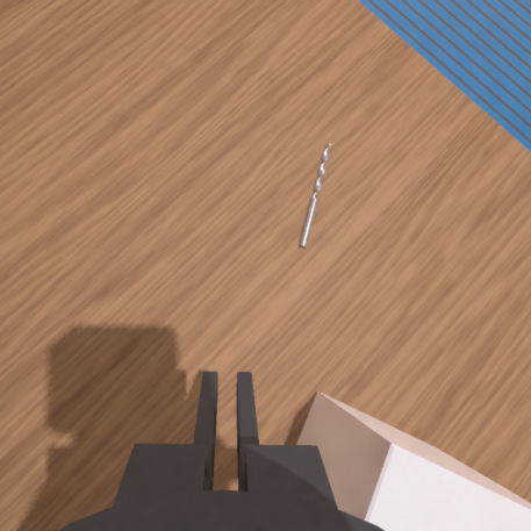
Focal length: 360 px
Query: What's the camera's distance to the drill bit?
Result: The drill bit lies at roughly 194 millimetres from the camera.
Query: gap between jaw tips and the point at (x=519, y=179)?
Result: The gap between the jaw tips and the point at (x=519, y=179) is about 210 millimetres.
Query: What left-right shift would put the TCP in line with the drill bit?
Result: The side-to-side move that centers the gripper on the drill bit is 46 millimetres right.
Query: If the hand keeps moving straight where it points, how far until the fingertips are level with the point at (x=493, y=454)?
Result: In the pointing direction, the distance still to close between the jaws and the point at (x=493, y=454) is 54 millimetres.
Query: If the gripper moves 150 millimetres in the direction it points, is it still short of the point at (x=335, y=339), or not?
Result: no
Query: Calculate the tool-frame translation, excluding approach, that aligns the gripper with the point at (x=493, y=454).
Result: Aiming the tool tip at the point at (x=493, y=454) without moving forward requires 132 millimetres right and 72 millimetres down.
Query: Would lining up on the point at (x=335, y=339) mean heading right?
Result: yes
